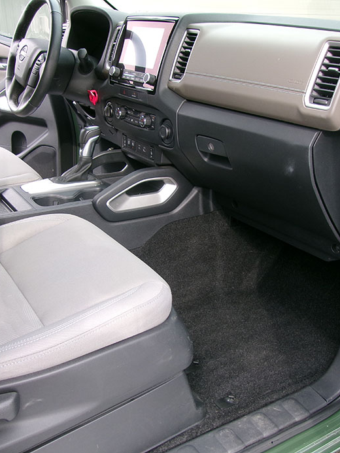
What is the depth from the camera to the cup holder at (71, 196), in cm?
137.1
